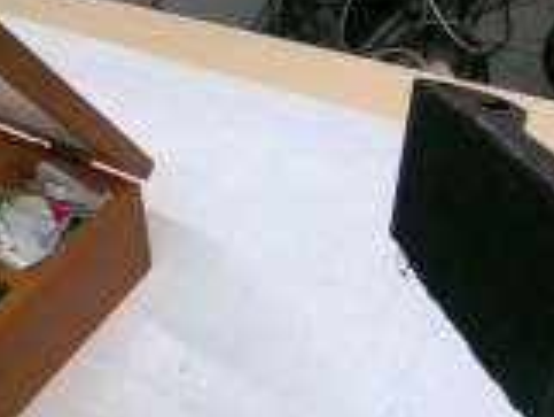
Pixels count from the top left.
Prompt: Which is nearer in depth, point (232,115) or point (43,367)?
Response: Point (43,367)

Prompt: Give me the depth of point (349,346).
Response: 31.6 centimeters

Prompt: Does the camera see point (25,373) from a shorter distance than point (462,170)? Reply YES or NO.
Response: NO

Prompt: Which is farther out, point (497,132) or point (32,101)?
Response: Point (32,101)

Prompt: What's the length of the vector from point (349,346) to point (25,373)?
Response: 12.9 centimeters

